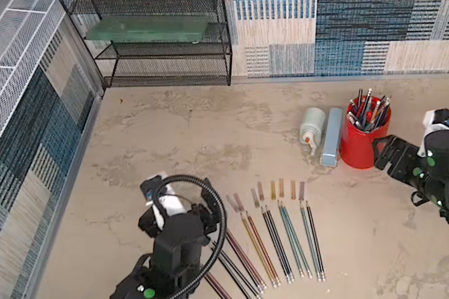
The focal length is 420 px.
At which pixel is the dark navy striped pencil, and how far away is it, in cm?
(289, 278), 87.0 cm
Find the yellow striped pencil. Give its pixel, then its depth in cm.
(274, 282), 86.2 cm
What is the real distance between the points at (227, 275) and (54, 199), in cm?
49.8
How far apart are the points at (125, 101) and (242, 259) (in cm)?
58.5
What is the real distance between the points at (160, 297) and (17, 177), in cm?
51.1
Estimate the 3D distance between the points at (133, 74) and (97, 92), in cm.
12.7
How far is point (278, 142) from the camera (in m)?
1.101
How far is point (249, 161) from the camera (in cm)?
106.0
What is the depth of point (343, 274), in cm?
87.8
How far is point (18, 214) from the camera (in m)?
0.890
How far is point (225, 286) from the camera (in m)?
0.862
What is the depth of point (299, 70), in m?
1.252
